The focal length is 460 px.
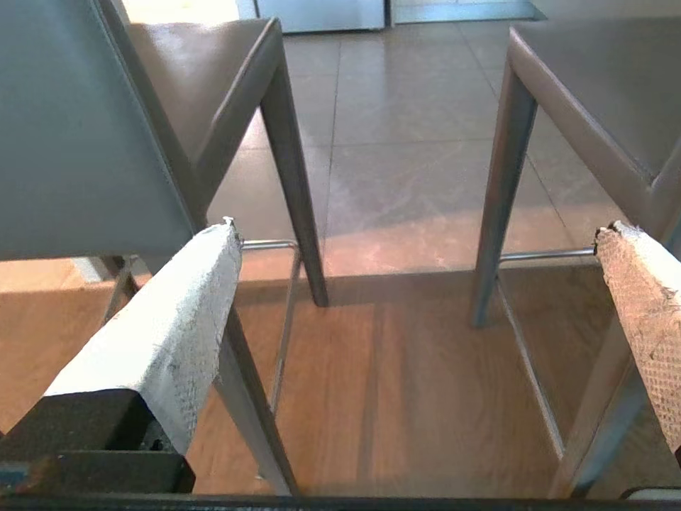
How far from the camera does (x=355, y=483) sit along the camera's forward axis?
728mm

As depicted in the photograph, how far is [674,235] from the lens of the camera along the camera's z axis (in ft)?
0.902

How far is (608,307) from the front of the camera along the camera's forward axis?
91.0 cm

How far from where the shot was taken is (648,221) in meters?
0.292
